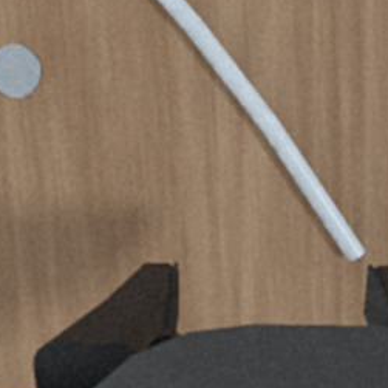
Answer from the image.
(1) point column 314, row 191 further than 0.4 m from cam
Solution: No.
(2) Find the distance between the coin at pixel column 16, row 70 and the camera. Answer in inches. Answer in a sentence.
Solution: From where the picture was taken, the coin at pixel column 16, row 70 is about 8.2 in away.
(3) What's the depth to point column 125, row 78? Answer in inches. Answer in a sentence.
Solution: In camera coordinates, point column 125, row 78 has a depth of 8.1 in.
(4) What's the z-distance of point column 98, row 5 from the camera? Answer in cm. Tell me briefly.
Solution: Point column 98, row 5 sits 20.1 cm from the camera.
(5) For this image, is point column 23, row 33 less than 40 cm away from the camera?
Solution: Yes.
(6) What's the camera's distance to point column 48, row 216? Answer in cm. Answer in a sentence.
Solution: In camera coordinates, point column 48, row 216 has a depth of 22.0 cm.
